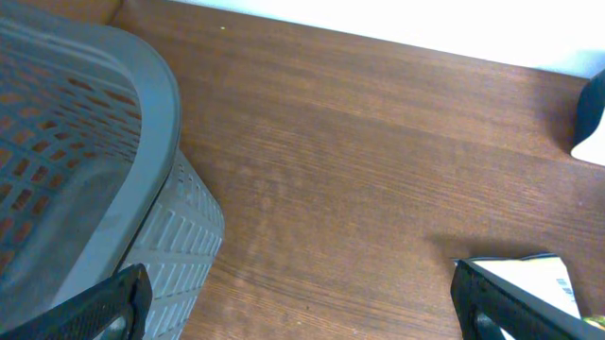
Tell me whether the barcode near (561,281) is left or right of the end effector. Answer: right
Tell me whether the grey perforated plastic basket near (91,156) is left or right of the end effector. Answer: left
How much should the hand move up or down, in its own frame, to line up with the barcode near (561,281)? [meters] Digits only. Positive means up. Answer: -0.197
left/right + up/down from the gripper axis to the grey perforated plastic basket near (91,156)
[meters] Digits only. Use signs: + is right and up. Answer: -0.287, -0.091
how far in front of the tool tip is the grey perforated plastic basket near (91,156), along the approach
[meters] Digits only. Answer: 0.305
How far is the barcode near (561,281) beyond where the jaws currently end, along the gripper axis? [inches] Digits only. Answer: 7.4
